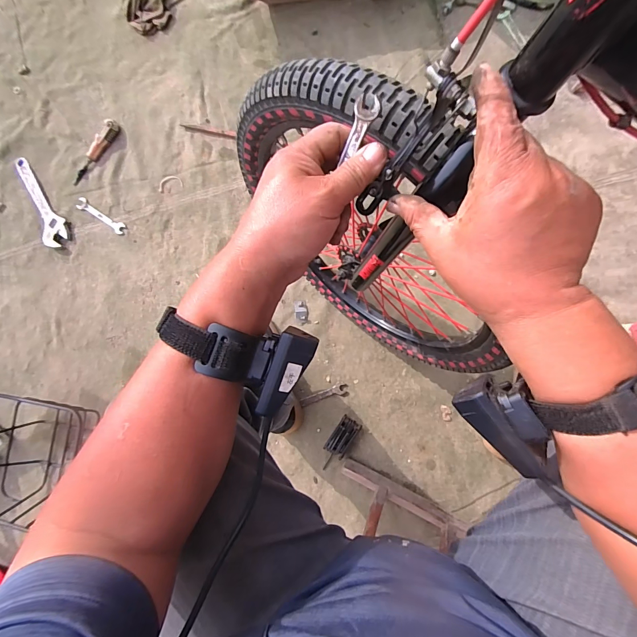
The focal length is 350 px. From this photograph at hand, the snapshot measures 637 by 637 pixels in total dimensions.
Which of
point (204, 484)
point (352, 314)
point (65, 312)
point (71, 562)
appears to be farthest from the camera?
point (65, 312)

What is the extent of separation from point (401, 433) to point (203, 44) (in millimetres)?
1005

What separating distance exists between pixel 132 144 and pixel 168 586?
92.9 cm

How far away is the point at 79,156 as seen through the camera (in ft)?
2.801

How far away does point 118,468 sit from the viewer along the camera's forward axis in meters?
0.216

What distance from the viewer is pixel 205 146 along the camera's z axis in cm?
82.8

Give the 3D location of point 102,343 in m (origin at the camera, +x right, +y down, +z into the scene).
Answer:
(-0.527, 0.062, 0.847)

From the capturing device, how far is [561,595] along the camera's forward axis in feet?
0.913

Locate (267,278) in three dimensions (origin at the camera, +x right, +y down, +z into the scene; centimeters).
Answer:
(-3.6, -2.8, 24.6)

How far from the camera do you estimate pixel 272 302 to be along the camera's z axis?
0.874 ft

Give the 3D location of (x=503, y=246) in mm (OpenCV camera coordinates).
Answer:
(107, -42, 200)

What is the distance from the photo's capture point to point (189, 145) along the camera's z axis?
83.5cm

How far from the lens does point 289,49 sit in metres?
0.811

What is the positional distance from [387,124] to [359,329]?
507mm

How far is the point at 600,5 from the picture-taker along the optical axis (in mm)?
161

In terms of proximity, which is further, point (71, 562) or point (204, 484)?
point (204, 484)

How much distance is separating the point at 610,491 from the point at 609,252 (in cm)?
68.1

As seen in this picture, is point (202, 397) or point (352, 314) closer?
point (202, 397)

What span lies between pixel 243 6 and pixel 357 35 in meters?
0.287

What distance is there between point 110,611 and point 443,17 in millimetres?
1083

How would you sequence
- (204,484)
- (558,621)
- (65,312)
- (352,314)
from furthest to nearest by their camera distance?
(65,312)
(352,314)
(558,621)
(204,484)

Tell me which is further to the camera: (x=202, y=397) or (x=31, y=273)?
(x=31, y=273)

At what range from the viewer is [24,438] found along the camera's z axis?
0.847 metres
